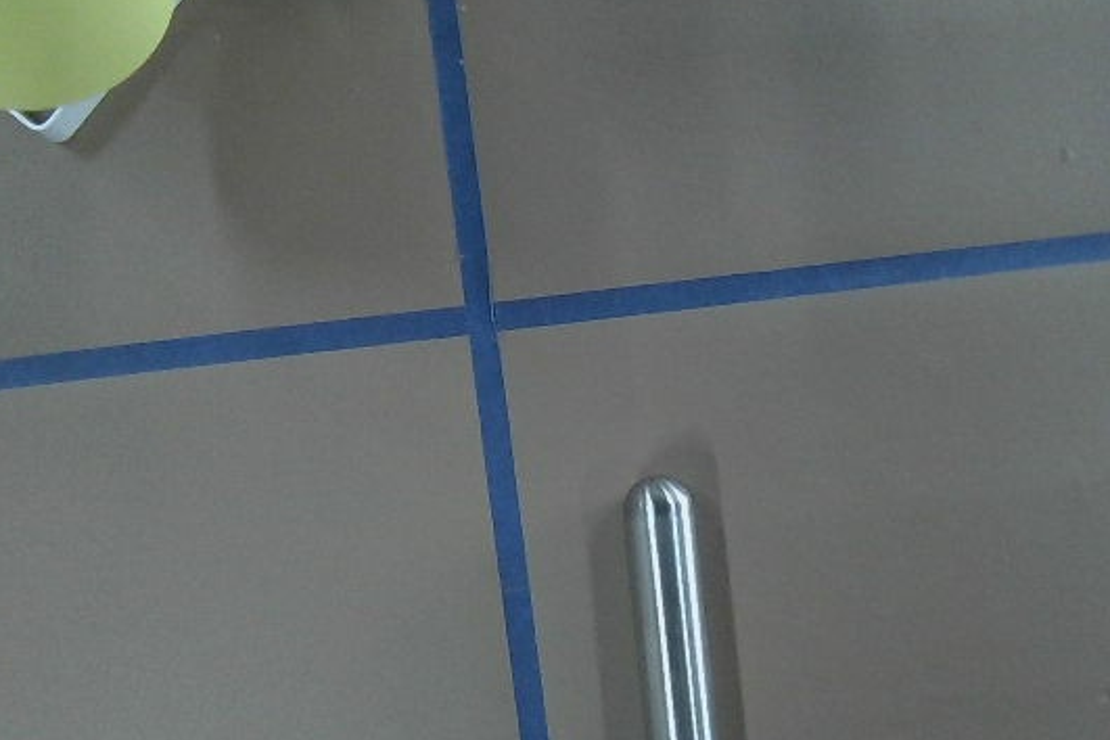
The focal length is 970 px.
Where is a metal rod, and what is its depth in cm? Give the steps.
Position in the image: (661, 536)
Edge pixels: (651, 738), (713, 732)
Span in pixels = sqrt((713 - 651)^2 + (738 - 732)^2) = 62 px
Actual span: about 2.1 cm
Distance from the camera = focal length * actual span / span in pixels = 970 * 2.1 / 62 = 32.9 cm
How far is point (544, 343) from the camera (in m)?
0.328
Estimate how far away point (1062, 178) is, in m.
0.332
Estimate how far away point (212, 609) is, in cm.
32.9
